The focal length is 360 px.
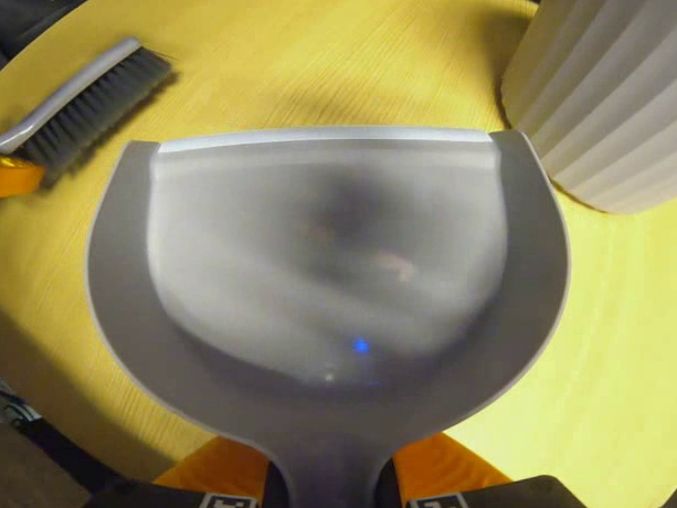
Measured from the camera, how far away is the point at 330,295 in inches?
6.19

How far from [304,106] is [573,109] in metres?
0.18

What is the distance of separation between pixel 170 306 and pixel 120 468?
14.6 centimetres

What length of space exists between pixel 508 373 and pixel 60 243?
289 millimetres

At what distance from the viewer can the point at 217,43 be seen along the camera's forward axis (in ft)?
0.86

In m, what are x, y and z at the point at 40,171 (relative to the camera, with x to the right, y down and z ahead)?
(-0.224, -0.071, 0.188)

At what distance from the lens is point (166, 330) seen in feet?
0.47

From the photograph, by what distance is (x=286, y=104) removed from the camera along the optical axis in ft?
0.77

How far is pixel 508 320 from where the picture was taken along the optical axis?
0.451 feet

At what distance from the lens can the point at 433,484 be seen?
79 millimetres

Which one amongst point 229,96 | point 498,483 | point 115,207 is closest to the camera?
point 498,483

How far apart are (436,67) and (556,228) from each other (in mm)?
201

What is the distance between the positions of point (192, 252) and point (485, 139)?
164mm

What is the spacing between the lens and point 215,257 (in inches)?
6.33

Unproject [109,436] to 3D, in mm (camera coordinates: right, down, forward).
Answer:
(-147, 135, 164)

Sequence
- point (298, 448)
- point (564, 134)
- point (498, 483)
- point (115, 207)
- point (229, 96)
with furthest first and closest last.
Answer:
point (229, 96) > point (564, 134) > point (115, 207) > point (298, 448) > point (498, 483)

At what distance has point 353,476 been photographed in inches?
3.66

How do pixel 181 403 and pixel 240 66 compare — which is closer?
pixel 181 403

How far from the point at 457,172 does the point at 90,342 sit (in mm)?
250

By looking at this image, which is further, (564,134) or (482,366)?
(564,134)

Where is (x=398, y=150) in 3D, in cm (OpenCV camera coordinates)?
(3.0, -5.8, 16.8)

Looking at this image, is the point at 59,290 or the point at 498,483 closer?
the point at 498,483

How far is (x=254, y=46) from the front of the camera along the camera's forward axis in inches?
10.15
